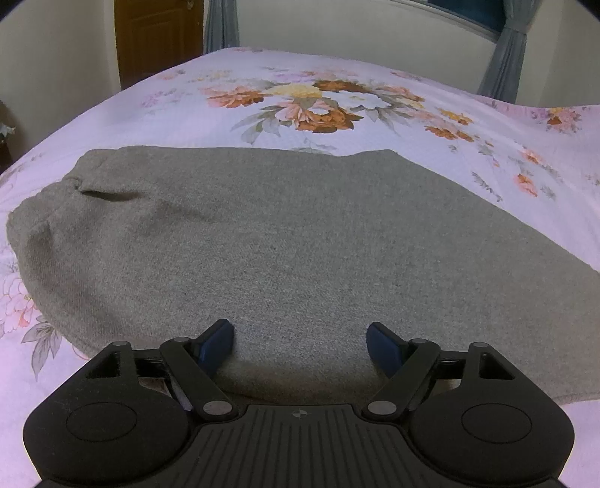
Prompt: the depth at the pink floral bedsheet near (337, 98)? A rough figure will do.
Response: about 452 mm

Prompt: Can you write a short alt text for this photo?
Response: A robot's gripper faces a piece of grey fabric spread on a bed with a floral sheet.

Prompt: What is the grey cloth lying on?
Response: A floral bedsheet

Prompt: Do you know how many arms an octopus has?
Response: An octopus has eight arms.

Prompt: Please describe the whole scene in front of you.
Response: A plain grey cloth is spread out on a bed covered with a pale sheet printed with flowers. My black gripper is at the bottom of the view. Behind the bed are light walls, a brown door, grey-blue curtains and part of a window.

